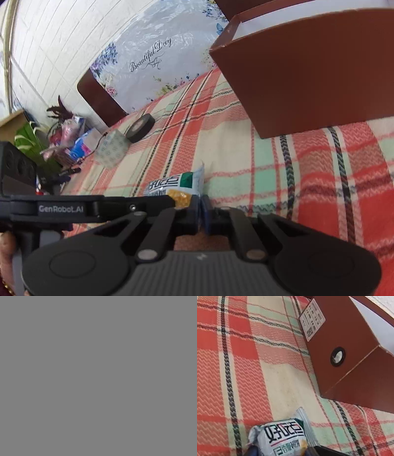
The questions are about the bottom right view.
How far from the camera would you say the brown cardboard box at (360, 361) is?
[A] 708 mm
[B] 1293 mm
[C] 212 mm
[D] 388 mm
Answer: [C]
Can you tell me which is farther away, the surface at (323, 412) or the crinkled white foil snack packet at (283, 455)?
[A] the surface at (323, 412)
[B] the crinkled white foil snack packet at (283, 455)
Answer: [A]
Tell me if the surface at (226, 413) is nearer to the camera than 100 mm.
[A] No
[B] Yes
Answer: [A]
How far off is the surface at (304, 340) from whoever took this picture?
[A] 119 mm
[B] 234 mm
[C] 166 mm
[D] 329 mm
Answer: [D]
